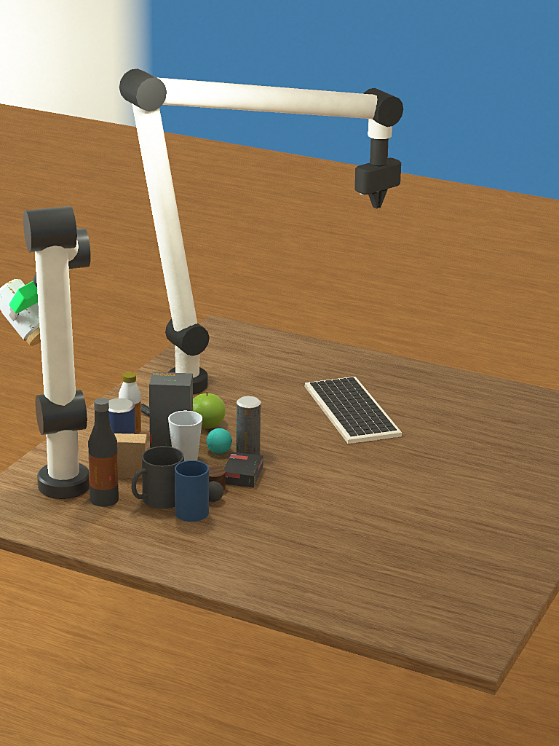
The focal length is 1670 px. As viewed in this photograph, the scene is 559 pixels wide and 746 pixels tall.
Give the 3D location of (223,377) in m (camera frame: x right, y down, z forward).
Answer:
(-0.137, 0.010, 4.055)

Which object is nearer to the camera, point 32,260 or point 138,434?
point 138,434

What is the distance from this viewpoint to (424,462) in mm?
3688

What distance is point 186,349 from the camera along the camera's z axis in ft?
12.830

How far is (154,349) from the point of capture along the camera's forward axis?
6271 mm

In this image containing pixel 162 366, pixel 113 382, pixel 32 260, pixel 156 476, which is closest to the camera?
pixel 156 476

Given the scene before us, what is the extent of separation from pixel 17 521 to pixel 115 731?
0.996 metres

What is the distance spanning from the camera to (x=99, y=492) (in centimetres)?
347.1

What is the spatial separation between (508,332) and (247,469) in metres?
3.072

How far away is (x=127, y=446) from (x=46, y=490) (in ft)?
0.637

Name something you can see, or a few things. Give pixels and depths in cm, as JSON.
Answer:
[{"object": "box", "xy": [243, 469], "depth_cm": 358.0}, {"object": "cup", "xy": [185, 433], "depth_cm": 360.3}]

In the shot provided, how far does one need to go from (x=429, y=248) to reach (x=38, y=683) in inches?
135.36

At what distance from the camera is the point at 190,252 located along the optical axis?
7.165 metres

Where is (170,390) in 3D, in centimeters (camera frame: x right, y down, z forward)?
(-23.8, 3.7, 365.7)

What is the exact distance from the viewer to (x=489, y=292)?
6834 mm

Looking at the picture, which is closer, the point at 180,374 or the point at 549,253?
the point at 180,374

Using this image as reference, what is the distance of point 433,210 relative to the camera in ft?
25.242

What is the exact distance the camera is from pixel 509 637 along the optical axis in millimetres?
3086
